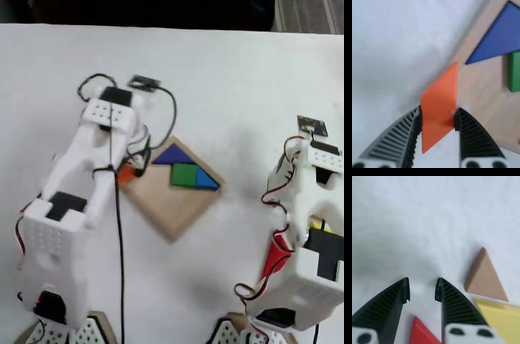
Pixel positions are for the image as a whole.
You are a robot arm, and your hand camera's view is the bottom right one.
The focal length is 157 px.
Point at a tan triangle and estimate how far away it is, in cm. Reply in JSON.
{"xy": [485, 276], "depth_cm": 10.8}
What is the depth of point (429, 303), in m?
0.133
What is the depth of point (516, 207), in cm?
9.5
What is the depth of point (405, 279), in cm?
11.7
